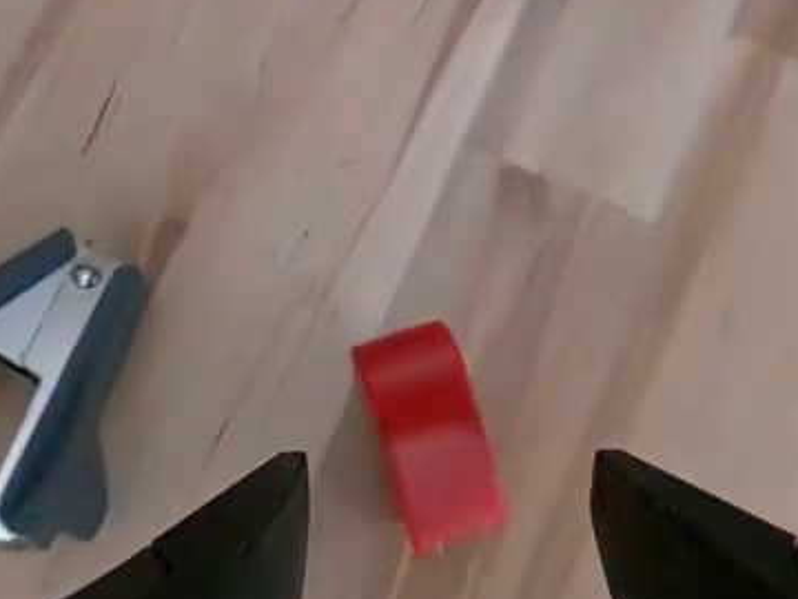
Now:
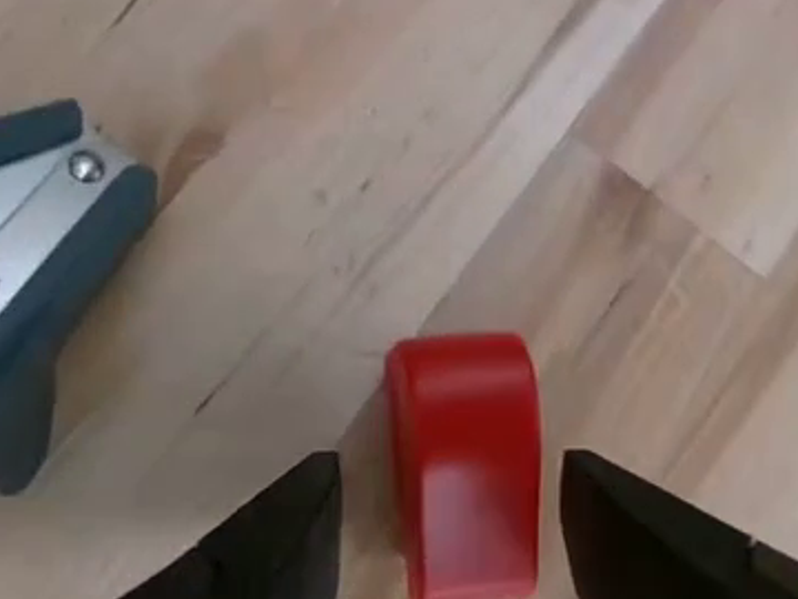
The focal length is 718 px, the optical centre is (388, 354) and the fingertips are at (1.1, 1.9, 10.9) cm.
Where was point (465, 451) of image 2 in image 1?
[420, 424]
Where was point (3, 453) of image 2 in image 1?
[72, 506]
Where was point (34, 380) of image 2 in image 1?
[84, 447]
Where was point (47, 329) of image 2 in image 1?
[86, 405]
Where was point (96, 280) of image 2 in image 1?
[115, 359]
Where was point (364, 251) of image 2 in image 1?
[319, 285]
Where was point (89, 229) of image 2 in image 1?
[99, 323]
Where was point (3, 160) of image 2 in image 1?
[23, 287]
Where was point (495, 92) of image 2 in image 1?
[395, 129]
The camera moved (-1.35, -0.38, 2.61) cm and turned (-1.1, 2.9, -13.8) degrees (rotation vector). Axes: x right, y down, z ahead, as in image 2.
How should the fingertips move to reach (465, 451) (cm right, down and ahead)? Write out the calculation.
In image 1: (420, 424)
Lens distortion: small
Without the rotation = (420, 424) rotated by (1.1, -2.9, 13.8) degrees = (368, 411)
Shift in x = 368 - 465 = -97 px
Pixels from centre = 368 - 388 = -20 px
Depth = (focal length * move right - pixels from centre * move ahead) / shift = (718 * (-1.35) - (-20) * 2.61) / (-97) = (-969.3 - (-52.2)) / (-97) = -917.1 / (-97) = 9.5 cm
Right of the camera = (x - centre x) * depth / focal length = (465 - 388) * 9.5 / 718 = 1.0 cm
Down from the camera = (y - centre y) * depth / focal length = (451 - 354) * 9.5 / 718 = 1.3 cm
From the fingertips = (right, down, depth) - fingertips = (1.0, 1.3, 9.5) - (1.1, 1.9, 10.9) = (-0.1, -0.6, -1.4) cm
Between the fingers? maybe
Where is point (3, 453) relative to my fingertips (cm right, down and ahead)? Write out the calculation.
In image 1: (72, 506)
Lens distortion: small
Without the rotation = (72, 506) rotated by (1.1, -2.9, 13.8) degrees = (2, 410)
Shift in y = 410 - 453 = -43 px
Pixels from centre = 410 - 354 = 56 px
Depth = (focal length * move down - pixels from centre * move ahead) / shift = (718 * (-0.38) - 56 * 2.61) / (-43) = (-272.84 - 146.16) / (-43) = -419 / (-43) = 9.7 cm
Right of the camera = (x - centre x) * depth / focal length = (3 - 388) * 9.7 / 718 = -5.2 cm
Down from the camera = (y - centre y) * depth / focal length = (453 - 354) * 9.7 / 718 = 1.3 cm
From the fingertips = (right, down, depth) - fingertips = (-5.2, 1.3, 9.7) - (1.1, 1.9, 10.9) = (-6.3, -0.6, -1.2) cm
Between the fingers? no
